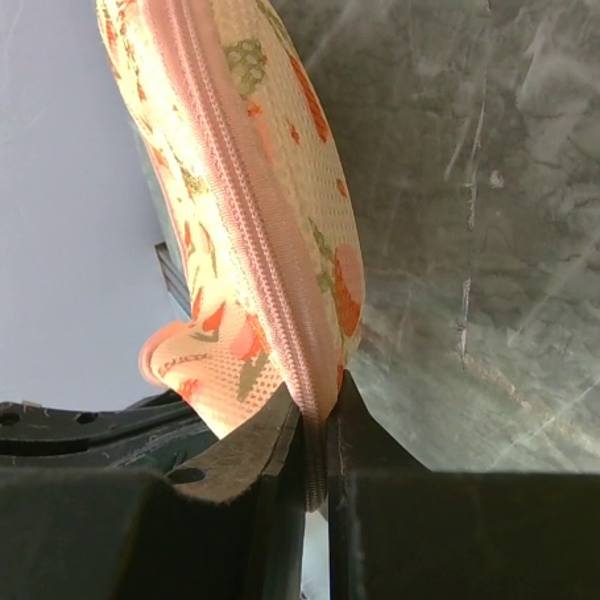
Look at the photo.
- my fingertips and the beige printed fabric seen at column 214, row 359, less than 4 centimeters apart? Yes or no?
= no
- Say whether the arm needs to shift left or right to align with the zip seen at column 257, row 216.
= left
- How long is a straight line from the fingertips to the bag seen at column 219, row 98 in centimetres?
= 8
